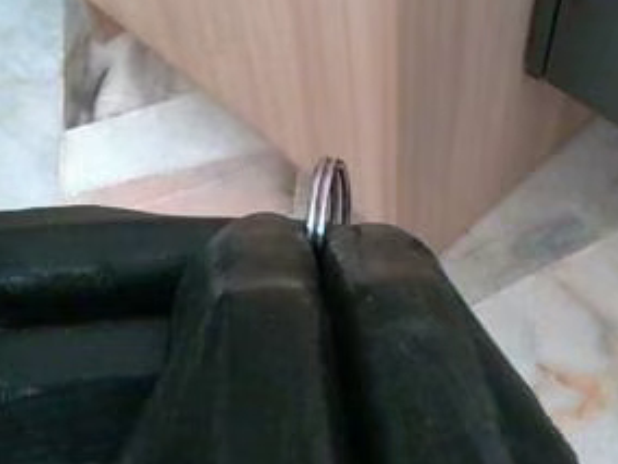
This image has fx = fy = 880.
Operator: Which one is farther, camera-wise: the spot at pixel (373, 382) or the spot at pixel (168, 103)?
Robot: the spot at pixel (168, 103)
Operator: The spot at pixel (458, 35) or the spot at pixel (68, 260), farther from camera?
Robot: the spot at pixel (458, 35)
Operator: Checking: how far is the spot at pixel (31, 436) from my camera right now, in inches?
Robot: ~3.6 inches
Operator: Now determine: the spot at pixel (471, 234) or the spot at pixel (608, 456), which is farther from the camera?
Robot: the spot at pixel (471, 234)
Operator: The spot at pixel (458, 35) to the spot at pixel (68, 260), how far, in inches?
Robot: ~25.6 inches
